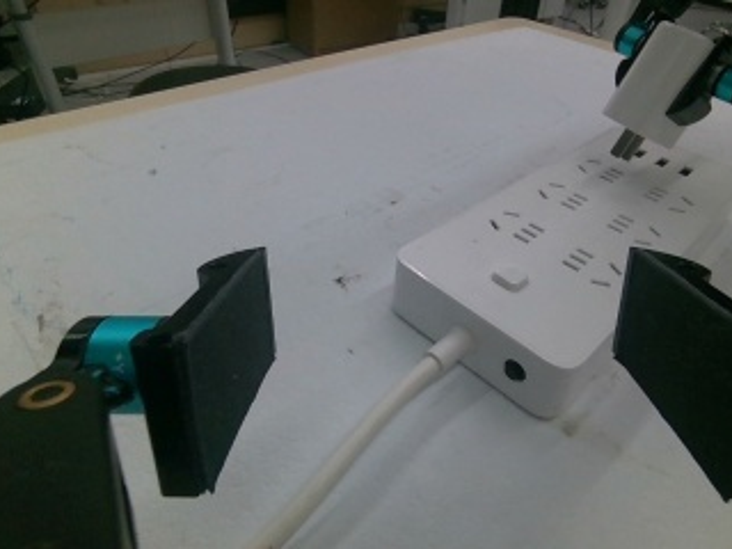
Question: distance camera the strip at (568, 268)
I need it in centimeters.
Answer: 20.3

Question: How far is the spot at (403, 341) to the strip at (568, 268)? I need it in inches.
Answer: 3.0

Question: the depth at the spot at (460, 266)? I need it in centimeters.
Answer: 20.2

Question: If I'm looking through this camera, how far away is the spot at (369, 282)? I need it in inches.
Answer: 9.4

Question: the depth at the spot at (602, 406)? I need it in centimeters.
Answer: 18.6

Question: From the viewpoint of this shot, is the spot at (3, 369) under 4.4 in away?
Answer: no

